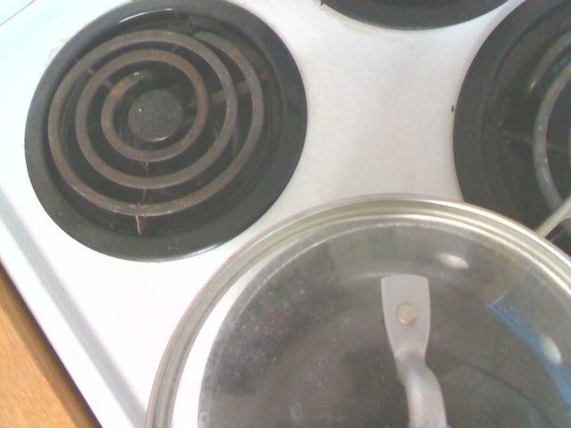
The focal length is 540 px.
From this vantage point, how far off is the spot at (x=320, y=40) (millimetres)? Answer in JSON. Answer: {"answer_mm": 349}
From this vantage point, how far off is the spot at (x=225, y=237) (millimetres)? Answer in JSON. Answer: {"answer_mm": 319}
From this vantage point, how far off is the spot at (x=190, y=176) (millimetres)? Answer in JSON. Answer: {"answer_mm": 322}
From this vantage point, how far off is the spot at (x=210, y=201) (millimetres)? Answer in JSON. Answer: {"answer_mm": 320}
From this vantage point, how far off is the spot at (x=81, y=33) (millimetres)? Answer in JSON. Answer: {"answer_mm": 362}
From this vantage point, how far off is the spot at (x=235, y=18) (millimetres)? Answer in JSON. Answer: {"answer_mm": 353}
